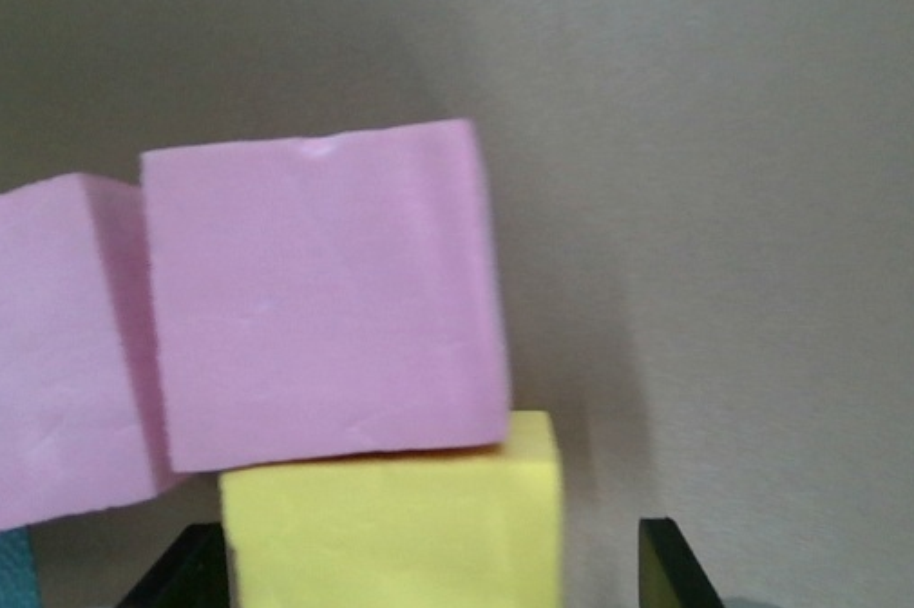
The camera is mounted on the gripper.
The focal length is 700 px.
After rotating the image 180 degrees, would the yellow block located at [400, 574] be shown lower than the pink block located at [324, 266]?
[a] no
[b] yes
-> a
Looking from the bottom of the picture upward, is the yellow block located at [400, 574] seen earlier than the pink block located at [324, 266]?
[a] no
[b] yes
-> b
